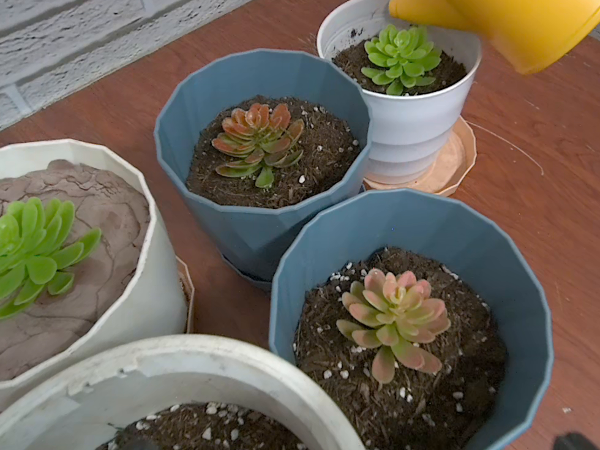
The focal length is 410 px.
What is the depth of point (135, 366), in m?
0.165
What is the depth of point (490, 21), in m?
0.249
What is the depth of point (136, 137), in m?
0.419
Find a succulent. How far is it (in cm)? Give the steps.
Location: (19, 259)
Edge pixels: (5, 211), (40, 292)
Apparent size = sqrt((40 - 5)**2 + (292 - 211)**2) = 88 px
Physical size ~ 4.4 cm
Depth = focal length * physical size / apparent size = 410 * 4.4 / 88 = 20.5 cm
